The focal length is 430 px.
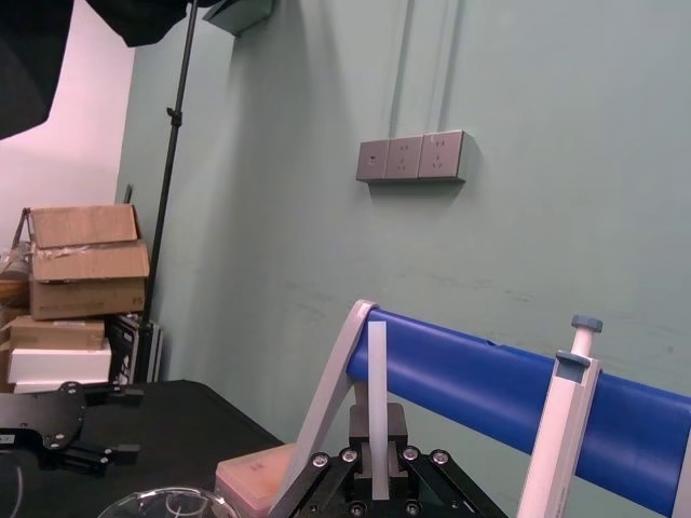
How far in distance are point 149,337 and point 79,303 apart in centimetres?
32.3

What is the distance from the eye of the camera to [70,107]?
2.265 meters

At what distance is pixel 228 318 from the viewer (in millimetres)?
1394

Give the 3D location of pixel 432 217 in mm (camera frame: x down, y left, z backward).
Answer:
(-96, -164, -845)

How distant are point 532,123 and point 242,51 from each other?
1.149m

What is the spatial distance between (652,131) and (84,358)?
1.783 m

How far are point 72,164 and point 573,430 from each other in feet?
8.914

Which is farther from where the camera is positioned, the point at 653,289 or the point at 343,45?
the point at 343,45

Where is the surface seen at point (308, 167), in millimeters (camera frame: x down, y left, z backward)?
(-266, 113, -1151)

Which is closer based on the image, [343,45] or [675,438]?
[675,438]

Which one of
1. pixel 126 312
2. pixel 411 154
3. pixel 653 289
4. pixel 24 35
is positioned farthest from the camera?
pixel 126 312

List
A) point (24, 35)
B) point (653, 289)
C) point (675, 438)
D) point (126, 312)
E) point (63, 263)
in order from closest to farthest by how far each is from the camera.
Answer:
point (675, 438)
point (653, 289)
point (24, 35)
point (63, 263)
point (126, 312)

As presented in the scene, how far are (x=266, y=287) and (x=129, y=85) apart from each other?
1926mm

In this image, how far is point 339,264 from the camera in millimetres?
1029

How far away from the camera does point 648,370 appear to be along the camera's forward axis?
0.566 metres

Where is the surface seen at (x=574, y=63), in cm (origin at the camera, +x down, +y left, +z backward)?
(-32.3, -35.8, -67.0)

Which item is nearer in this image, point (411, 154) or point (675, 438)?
point (675, 438)

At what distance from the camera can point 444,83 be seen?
84.9 centimetres

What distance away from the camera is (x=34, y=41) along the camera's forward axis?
1.090m

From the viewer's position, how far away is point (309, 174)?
3.755ft

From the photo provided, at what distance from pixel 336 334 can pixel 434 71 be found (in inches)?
24.26

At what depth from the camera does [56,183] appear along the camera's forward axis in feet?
7.457

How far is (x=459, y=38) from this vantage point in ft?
2.730
